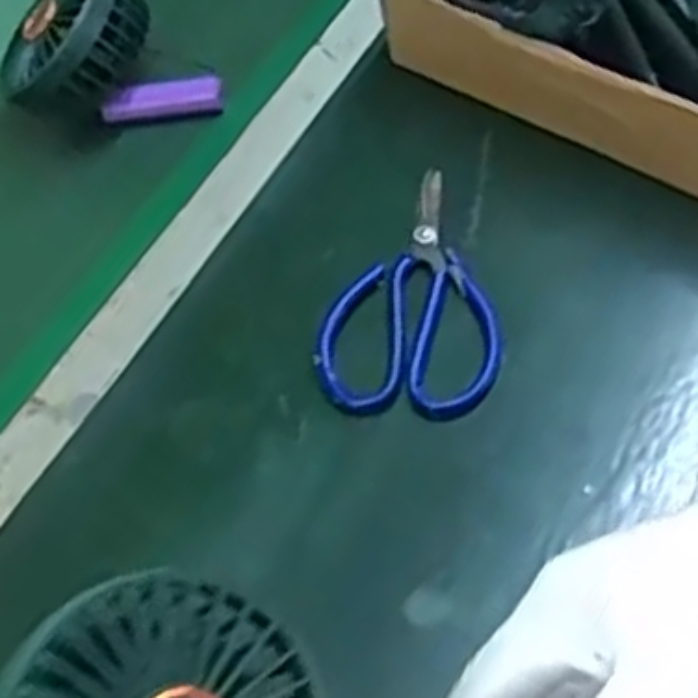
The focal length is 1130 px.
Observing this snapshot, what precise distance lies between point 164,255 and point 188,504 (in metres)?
0.141

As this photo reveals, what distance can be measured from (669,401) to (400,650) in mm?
152

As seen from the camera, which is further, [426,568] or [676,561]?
[426,568]

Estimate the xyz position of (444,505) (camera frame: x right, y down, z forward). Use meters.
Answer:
(0.039, 0.064, 0.468)

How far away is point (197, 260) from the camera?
0.565 meters

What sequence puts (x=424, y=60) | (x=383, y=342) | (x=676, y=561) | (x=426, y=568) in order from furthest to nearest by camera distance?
1. (x=424, y=60)
2. (x=383, y=342)
3. (x=426, y=568)
4. (x=676, y=561)

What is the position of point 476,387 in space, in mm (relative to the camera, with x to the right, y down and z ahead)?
(56, 17, 496)

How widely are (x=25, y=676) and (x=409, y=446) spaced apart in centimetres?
22.8

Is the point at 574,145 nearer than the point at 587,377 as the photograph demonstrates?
No

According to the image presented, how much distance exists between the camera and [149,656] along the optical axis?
301 millimetres

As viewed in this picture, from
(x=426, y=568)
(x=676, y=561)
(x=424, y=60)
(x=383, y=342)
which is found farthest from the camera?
(x=424, y=60)

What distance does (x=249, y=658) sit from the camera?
314 millimetres

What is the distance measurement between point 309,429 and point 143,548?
0.083 meters

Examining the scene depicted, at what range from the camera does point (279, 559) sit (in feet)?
1.533

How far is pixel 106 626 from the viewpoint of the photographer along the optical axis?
11.78 inches

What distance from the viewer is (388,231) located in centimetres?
53.4

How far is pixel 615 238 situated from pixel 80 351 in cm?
26.4

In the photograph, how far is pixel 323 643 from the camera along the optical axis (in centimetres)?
44.6

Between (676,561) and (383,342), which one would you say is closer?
(676,561)

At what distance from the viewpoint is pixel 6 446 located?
0.529 m

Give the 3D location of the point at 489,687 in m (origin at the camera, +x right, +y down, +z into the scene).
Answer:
(0.046, 0.110, 0.374)

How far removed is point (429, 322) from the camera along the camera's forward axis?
0.507 metres

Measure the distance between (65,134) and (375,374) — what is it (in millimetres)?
241
